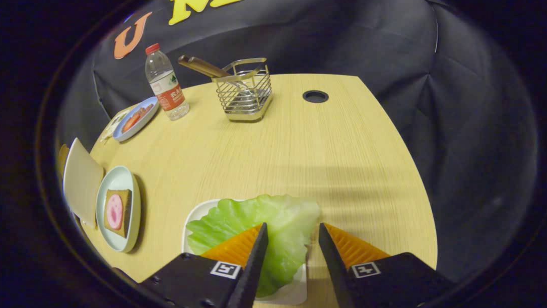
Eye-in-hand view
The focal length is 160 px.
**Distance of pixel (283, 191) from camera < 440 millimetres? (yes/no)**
Yes

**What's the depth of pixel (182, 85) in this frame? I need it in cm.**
Roughly 58.6 centimetres

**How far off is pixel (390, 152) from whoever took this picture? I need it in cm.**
Roughly 20.6 centimetres

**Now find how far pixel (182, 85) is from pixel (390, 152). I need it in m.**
Roughly 0.798 metres

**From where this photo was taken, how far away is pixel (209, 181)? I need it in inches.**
Roughly 8.5 inches

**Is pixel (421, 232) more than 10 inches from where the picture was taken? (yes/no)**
No

